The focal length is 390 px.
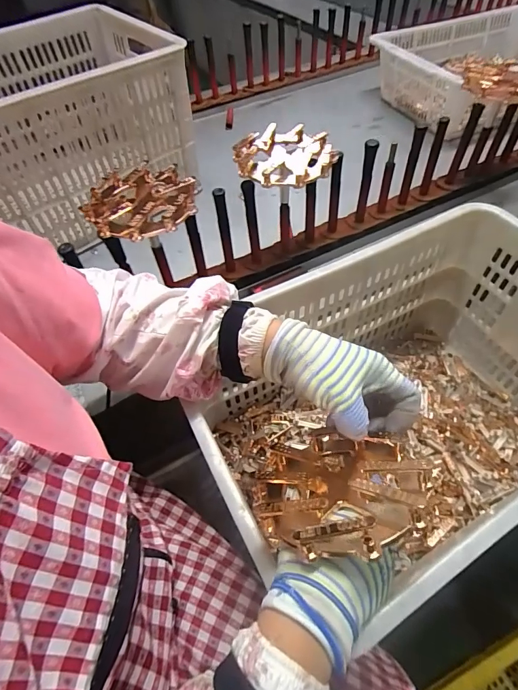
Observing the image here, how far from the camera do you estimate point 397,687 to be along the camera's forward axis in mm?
368

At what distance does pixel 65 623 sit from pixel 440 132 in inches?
31.19

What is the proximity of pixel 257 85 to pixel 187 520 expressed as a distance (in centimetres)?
110.3

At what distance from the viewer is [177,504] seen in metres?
0.484

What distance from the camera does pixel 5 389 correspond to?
0.230 meters

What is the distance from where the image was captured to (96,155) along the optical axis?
64.9 cm

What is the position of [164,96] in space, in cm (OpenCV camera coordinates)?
(-15.8, -41.5, 65.1)

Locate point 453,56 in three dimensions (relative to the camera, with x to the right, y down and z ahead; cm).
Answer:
(53.5, -79.5, 107.5)

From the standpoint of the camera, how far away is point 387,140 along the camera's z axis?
0.963m

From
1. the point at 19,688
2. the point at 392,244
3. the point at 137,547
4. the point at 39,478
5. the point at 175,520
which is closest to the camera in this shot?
the point at 19,688

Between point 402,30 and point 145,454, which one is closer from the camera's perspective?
point 145,454

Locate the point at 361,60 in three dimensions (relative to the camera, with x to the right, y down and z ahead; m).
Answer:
(0.304, -0.844, 1.160)

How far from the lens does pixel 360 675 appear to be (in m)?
0.361

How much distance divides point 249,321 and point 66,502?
19.9 cm

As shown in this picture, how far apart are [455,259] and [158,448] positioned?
0.579 metres

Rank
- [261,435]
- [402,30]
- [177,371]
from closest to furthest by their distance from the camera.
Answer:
[177,371] < [261,435] < [402,30]

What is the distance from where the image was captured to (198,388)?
391 mm

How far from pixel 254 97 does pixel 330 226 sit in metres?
0.611

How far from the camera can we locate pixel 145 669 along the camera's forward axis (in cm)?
32.7

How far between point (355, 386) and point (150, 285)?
22.4 cm

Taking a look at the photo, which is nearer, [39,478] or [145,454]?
[39,478]

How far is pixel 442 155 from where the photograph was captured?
2.868 ft

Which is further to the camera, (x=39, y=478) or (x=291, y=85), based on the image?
(x=291, y=85)
